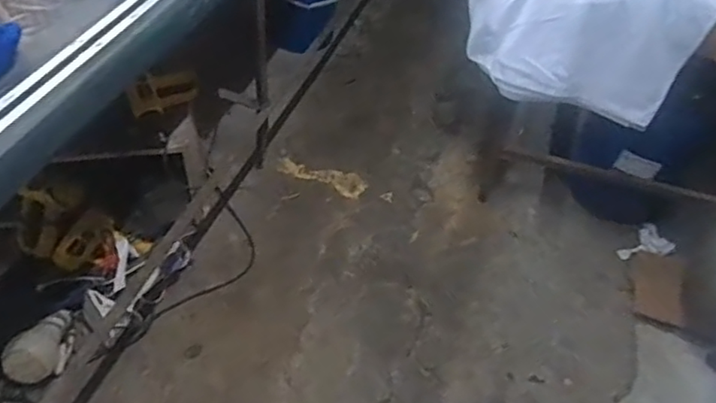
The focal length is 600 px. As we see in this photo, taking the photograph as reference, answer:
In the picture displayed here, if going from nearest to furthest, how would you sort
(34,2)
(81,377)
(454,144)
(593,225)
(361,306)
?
1. (34,2)
2. (81,377)
3. (361,306)
4. (593,225)
5. (454,144)

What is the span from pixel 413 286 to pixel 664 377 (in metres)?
0.643

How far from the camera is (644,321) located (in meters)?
1.627

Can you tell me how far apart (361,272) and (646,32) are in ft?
3.010

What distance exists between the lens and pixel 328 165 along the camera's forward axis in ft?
6.627

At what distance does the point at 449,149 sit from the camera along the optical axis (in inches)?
80.13

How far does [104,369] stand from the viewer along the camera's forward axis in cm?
144.0

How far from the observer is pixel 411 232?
1.788 meters

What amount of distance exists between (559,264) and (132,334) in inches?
45.25

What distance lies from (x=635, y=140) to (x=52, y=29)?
1565 mm

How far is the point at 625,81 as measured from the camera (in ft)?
4.606

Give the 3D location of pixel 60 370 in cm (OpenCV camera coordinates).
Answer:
(-67.6, 37.9, 140.0)

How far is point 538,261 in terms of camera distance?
171.6 centimetres

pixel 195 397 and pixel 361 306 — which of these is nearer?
pixel 195 397

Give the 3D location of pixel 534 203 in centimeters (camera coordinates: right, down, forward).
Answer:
(55.0, 0.2, 189.6)

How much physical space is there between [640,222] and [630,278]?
17.4 centimetres

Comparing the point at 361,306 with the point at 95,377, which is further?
the point at 361,306

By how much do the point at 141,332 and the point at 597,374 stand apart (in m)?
1.126

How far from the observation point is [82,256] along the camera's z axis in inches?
60.00

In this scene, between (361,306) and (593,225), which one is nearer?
(361,306)

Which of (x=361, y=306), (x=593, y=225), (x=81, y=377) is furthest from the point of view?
(x=593, y=225)

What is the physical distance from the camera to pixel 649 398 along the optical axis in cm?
150.6

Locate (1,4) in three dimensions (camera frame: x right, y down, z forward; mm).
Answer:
(-644, -354, 1048)
